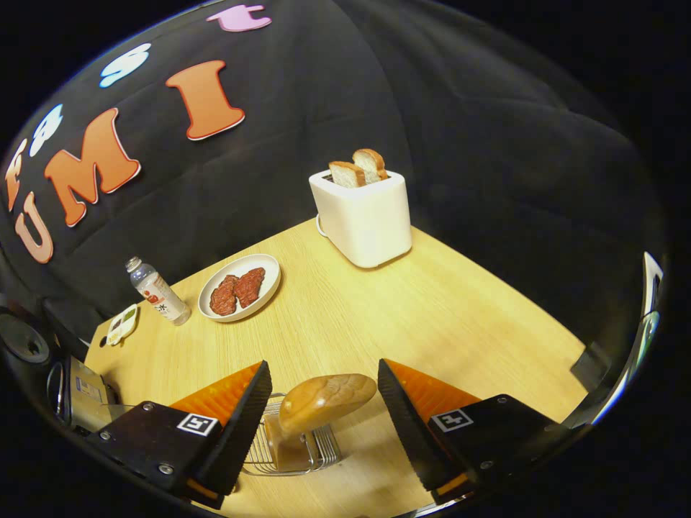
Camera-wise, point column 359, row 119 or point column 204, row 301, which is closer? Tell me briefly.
Point column 204, row 301 sits closer.
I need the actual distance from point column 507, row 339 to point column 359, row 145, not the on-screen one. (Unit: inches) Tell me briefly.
Roughly 26.5 inches.
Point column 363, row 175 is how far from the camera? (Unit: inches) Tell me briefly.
Maybe 12.8 inches.
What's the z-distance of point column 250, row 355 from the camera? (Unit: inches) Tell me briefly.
12.0 inches from the camera.
